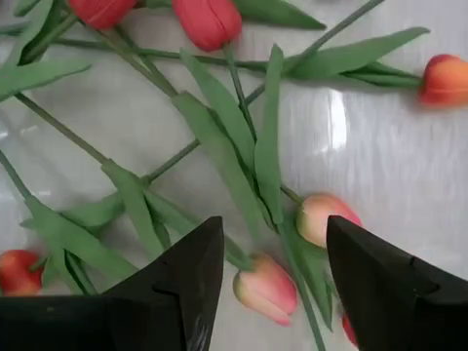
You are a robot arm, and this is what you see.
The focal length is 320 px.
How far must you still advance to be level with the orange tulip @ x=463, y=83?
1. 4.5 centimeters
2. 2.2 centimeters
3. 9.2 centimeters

3

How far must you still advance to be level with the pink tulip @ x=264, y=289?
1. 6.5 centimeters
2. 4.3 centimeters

1

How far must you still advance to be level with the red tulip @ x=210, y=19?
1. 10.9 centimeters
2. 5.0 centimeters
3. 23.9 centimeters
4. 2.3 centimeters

1

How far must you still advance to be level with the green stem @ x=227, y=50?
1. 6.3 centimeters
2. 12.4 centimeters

2

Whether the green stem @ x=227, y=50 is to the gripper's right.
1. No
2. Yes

1

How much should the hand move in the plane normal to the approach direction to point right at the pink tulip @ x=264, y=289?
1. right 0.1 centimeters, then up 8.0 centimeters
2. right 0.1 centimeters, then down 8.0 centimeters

2

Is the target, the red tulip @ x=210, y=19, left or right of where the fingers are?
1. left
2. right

1

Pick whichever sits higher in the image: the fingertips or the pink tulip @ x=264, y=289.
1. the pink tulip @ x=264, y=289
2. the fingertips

2

